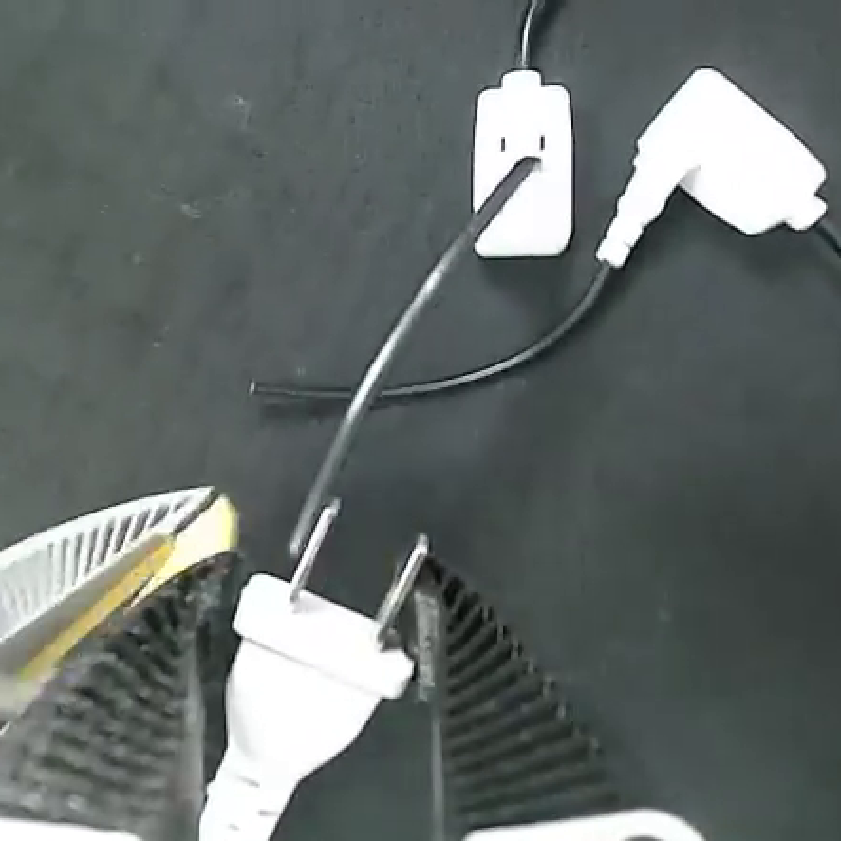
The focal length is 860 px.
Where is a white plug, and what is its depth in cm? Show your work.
Pixel: (523, 118)
Edge pixels: (523, 71), (523, 255)
Span in pixels = 255 - 71 = 184 px
Physical span: about 5.3 cm
Depth = focal length * physical span / span in pixels = 860 * 5.3 / 184 = 24.8 cm
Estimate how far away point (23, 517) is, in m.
0.29
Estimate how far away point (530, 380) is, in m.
0.27
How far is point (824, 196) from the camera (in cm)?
26.6
